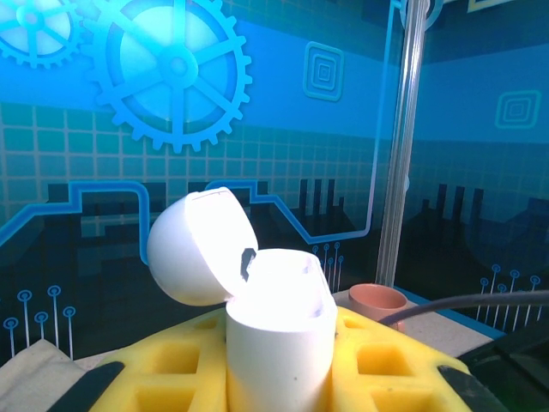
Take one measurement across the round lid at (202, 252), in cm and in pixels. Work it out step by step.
Actual span ≈ 2.2 cm
Opposite edges: (180, 200), (223, 300)
Span in the image = √((223 − 180)² + (300 − 200)²) = 109 px
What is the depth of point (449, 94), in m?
0.806
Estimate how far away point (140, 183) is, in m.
0.564
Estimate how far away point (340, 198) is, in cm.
84.0
